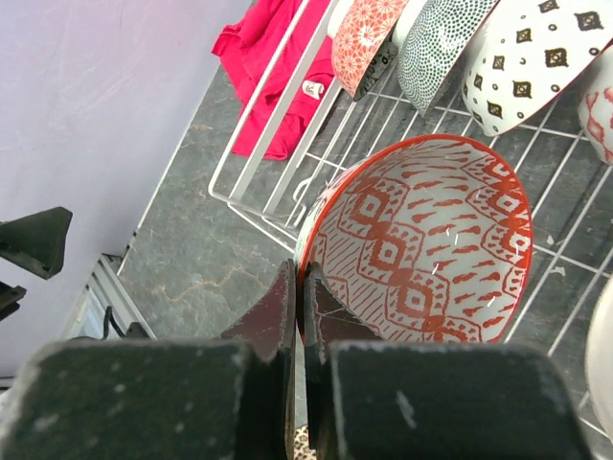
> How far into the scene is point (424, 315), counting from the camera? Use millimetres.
189 mm from the camera.
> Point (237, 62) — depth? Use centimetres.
Its depth is about 61.1 cm.
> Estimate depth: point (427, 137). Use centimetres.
15.2 cm.
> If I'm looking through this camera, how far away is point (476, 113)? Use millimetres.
That's 263 mm.
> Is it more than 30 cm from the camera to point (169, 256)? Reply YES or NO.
YES
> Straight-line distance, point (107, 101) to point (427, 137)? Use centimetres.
The distance is about 65.4 cm.
